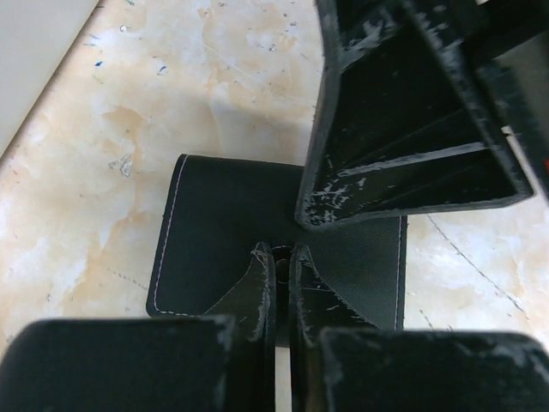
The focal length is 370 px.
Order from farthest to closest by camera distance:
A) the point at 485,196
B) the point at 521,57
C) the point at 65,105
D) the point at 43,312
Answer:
the point at 65,105
the point at 43,312
the point at 485,196
the point at 521,57

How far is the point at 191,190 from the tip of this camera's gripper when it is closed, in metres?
0.05

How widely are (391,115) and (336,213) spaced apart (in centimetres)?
4.7

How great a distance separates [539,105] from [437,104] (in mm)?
29

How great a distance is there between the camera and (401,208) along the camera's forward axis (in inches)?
4.92

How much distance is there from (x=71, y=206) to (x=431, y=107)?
0.16m

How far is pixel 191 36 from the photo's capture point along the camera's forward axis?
207 millimetres

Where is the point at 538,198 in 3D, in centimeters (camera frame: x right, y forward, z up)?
(13.6, 18.5, 0.4)

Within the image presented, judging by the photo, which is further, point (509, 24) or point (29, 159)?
point (29, 159)

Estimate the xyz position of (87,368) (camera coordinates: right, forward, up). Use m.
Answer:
(-0.016, 0.032, -0.014)

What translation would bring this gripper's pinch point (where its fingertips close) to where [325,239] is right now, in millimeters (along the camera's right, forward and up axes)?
(18, 14, 4)

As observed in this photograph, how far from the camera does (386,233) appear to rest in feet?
0.54

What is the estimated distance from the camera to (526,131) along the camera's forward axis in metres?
0.07

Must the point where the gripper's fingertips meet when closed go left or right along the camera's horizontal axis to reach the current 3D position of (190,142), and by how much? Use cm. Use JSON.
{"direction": "left", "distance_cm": 4.7}

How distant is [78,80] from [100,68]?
1.3 cm

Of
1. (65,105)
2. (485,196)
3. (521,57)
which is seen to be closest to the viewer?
(521,57)

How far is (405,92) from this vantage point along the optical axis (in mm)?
96

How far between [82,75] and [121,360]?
20.5 centimetres

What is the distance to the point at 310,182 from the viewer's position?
0.13m

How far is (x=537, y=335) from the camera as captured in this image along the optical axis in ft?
0.55

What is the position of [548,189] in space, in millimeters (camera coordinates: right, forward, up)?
(65, 85, 4)

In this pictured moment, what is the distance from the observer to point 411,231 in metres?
0.18

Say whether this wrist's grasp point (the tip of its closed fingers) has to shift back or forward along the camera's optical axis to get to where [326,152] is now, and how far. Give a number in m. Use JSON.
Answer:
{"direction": "back", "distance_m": 0.034}

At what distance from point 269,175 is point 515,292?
0.13m

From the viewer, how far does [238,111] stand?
0.639 feet

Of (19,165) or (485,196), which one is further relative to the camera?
(19,165)

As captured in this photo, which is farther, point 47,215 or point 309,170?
point 47,215
